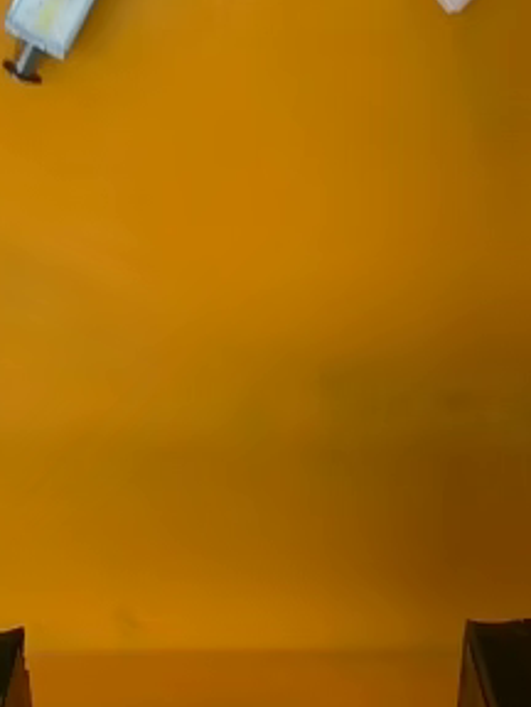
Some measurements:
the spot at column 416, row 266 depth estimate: 179 millimeters
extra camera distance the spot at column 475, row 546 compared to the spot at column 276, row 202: 38 millimeters
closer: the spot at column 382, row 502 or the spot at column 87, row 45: the spot at column 87, row 45
